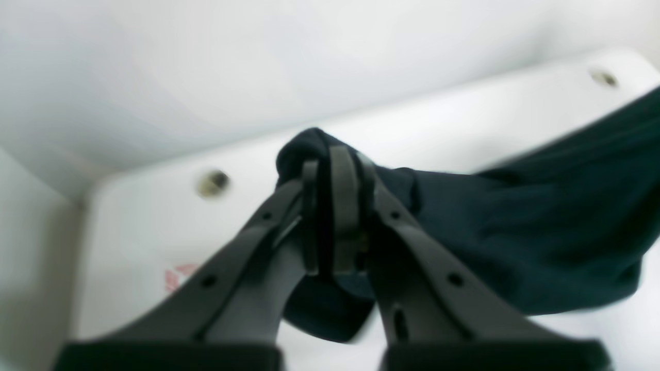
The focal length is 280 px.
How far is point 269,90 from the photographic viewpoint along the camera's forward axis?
0.518 metres

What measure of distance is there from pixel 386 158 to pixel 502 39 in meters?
0.333

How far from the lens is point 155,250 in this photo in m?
0.478

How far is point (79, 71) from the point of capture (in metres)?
0.423

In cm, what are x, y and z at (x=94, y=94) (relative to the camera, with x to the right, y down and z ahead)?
(-39.3, -15.4, 45.1)

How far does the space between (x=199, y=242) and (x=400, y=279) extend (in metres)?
0.478

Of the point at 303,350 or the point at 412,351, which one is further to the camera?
the point at 303,350

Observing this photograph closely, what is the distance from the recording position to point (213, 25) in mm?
420

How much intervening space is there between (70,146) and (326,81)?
1.599ft

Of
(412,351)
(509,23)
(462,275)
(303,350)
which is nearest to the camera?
(412,351)

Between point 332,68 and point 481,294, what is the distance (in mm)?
517

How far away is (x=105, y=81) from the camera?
442 millimetres

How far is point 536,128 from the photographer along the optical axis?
1.755 feet

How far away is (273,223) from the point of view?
0.276ft

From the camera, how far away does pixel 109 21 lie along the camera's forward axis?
1.266 feet

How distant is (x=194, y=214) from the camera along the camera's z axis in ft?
1.678

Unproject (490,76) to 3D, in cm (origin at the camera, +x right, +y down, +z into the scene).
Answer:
(34.1, -24.8, 61.6)

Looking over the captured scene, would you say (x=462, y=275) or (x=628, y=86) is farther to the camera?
(x=628, y=86)

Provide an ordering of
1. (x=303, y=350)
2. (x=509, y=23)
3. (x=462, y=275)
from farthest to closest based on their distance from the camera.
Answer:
1. (x=509, y=23)
2. (x=303, y=350)
3. (x=462, y=275)

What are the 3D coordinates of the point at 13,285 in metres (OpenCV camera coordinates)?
(-0.539, 0.163, 0.455)

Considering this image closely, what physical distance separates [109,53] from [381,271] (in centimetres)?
53.2

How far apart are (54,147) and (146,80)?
23.1 cm
